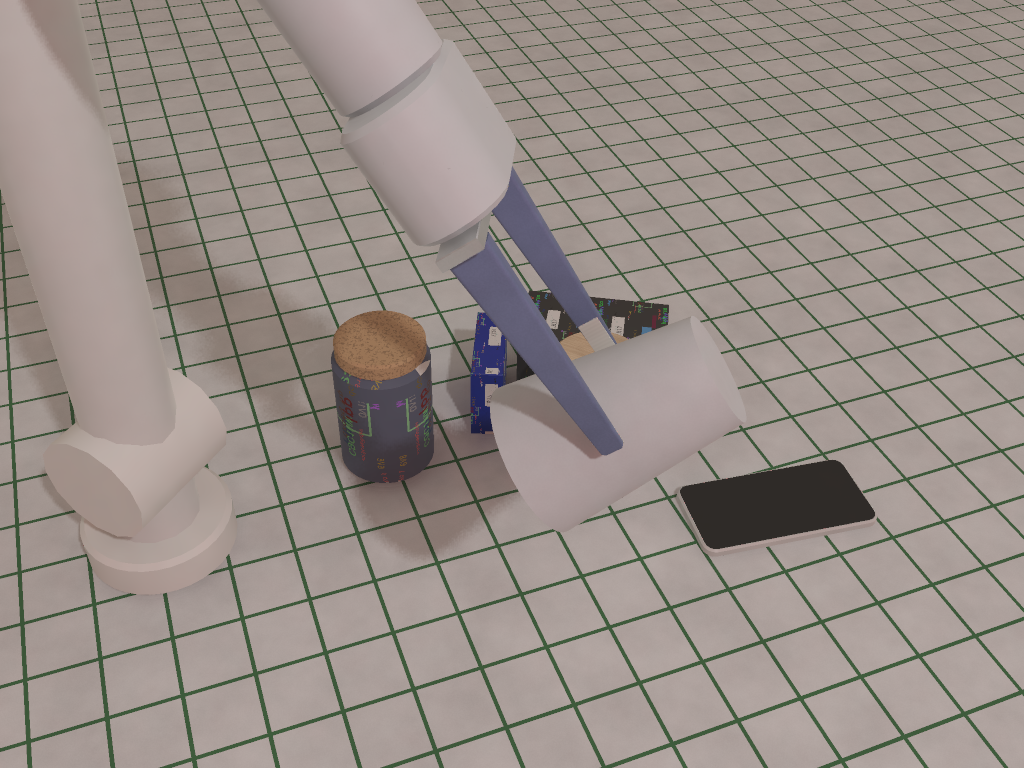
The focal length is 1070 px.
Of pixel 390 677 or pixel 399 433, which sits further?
pixel 399 433

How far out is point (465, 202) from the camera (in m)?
0.432

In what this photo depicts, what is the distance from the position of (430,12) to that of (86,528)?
108.2 cm

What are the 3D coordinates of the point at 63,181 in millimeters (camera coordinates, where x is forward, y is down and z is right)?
(594, -113, -249)

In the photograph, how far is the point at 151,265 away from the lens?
111.9 centimetres

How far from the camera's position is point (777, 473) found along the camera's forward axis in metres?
0.901

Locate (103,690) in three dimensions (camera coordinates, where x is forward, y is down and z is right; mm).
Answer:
(741, 213, -283)

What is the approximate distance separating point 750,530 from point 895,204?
568 millimetres

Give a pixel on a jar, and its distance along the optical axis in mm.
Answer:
(383, 396), 822 mm

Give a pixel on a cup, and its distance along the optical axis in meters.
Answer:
[645,404], 0.500 meters

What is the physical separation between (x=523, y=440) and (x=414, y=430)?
355mm

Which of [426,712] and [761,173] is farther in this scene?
[761,173]

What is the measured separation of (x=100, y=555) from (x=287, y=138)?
691mm

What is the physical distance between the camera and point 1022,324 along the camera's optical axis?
107.6 cm

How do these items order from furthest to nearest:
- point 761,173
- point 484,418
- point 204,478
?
point 761,173, point 484,418, point 204,478

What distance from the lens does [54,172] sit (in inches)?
23.21

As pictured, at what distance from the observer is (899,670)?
0.767 m

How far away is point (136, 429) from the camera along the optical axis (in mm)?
723

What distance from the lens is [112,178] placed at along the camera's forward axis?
62.1cm
